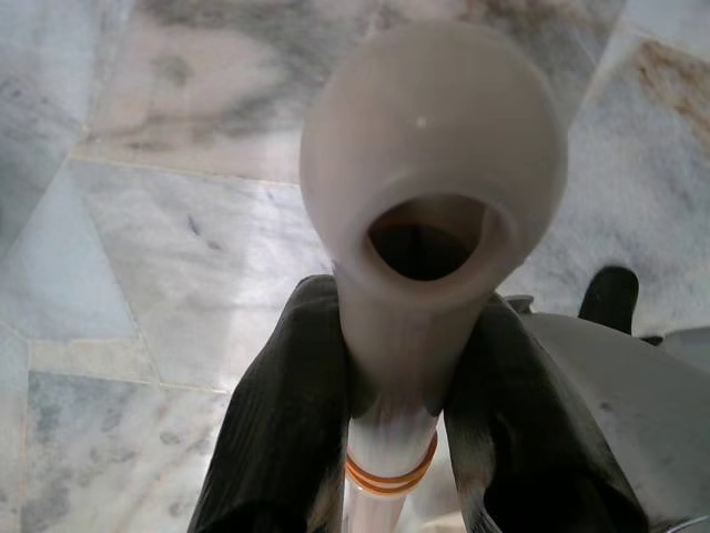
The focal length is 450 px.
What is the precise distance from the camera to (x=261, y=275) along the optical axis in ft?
2.16

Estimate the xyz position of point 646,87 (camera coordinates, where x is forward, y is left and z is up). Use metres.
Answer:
(0.635, -0.403, 0.247)

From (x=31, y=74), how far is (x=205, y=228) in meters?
0.32

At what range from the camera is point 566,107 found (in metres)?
0.63

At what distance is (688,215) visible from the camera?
0.65m

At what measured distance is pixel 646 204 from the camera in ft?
2.12

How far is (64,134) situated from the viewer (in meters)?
0.64

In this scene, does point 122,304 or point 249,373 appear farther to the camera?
point 122,304

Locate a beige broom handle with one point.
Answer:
(427, 190)

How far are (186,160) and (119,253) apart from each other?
167 millimetres

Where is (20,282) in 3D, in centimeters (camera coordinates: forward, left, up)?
(65.2, 48.9, -2.8)

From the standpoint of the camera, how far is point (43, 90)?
2.075ft

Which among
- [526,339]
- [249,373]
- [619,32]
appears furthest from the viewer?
[619,32]

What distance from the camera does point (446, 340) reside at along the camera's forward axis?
6.5cm

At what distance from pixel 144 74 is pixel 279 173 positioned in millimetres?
230

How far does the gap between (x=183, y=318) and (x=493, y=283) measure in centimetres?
66.0

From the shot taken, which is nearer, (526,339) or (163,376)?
(526,339)

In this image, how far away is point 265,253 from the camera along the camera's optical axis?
2.168 ft
